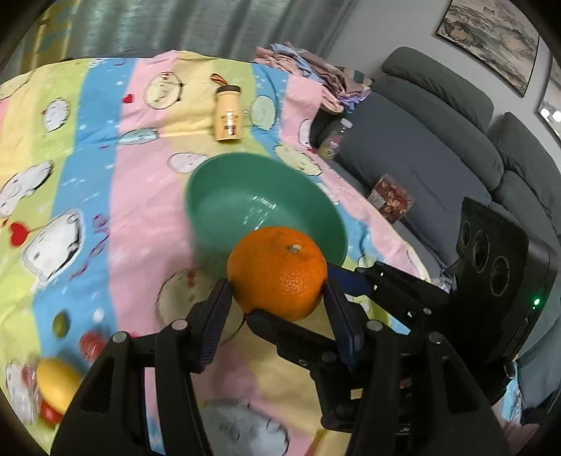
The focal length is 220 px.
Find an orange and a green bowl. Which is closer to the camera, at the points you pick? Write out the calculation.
Orange: at (275, 269), depth ≈ 11.4 cm
Green bowl: at (236, 193), depth ≈ 32.7 cm
Comparison: 11.4 < 32.7
Answer: orange
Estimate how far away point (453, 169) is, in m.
0.564
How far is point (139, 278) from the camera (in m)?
0.193
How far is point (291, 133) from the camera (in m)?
0.667
